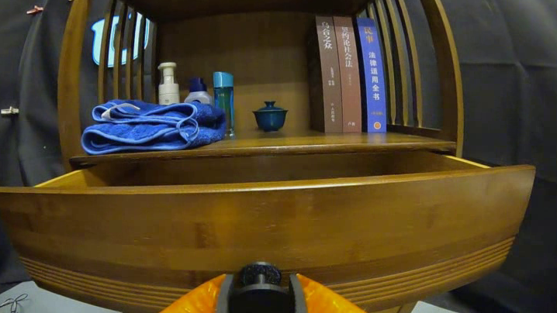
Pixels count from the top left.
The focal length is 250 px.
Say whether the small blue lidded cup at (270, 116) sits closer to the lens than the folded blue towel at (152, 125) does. No.
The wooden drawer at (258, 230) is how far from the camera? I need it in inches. ~5.6in.
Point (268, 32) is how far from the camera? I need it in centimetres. ~56.9cm.
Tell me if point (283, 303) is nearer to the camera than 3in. No.
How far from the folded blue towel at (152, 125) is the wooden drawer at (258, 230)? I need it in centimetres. ~21.7cm.
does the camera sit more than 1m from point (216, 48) No.
